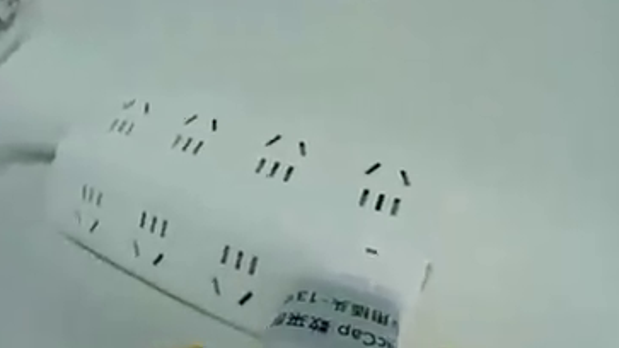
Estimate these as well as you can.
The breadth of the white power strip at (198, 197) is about 9 cm.
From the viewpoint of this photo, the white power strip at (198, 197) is 15 cm away.
